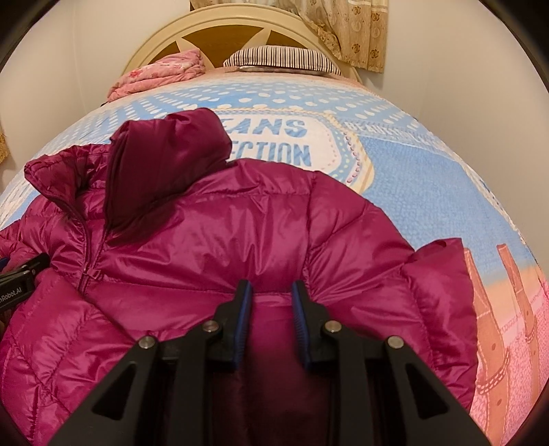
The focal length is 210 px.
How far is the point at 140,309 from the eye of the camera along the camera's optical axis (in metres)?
0.090

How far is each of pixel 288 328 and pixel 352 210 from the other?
83 millimetres

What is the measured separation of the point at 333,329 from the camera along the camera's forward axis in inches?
2.80

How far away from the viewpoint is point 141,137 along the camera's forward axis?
0.089m

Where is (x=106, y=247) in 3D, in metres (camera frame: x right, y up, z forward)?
(-0.112, -0.009, 0.114)

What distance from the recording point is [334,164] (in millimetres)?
219

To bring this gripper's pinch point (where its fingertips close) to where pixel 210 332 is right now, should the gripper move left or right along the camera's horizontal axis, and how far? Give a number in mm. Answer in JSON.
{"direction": "left", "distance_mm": 22}

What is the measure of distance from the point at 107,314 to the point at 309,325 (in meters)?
0.105

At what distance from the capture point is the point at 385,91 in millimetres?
1150

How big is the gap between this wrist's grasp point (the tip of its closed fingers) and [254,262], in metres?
0.032

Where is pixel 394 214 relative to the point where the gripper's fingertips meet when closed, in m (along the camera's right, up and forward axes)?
(0.116, 0.055, 0.041)

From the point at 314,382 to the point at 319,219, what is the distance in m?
0.087

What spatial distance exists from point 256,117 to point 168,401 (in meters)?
0.368

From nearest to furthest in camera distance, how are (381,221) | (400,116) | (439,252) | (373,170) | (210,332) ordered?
1. (210,332)
2. (439,252)
3. (381,221)
4. (373,170)
5. (400,116)

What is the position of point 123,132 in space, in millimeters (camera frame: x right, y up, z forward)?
(-72, 51, 78)

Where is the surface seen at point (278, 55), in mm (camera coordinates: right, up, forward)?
(54, 960, 824)

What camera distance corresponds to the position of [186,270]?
0.345ft

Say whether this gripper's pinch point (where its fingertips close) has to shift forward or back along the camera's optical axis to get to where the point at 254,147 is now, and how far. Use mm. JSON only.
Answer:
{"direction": "forward", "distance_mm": 107}

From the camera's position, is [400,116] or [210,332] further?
[400,116]

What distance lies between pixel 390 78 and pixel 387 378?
181.2 cm

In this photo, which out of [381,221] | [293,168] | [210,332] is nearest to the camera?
[210,332]

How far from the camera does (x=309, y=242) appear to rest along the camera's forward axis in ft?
0.374

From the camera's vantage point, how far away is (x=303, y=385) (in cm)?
6.8

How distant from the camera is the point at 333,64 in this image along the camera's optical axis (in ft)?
2.772

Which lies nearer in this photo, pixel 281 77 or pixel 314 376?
pixel 314 376

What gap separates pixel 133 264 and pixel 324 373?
116 millimetres

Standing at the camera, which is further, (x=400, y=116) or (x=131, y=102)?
(x=131, y=102)
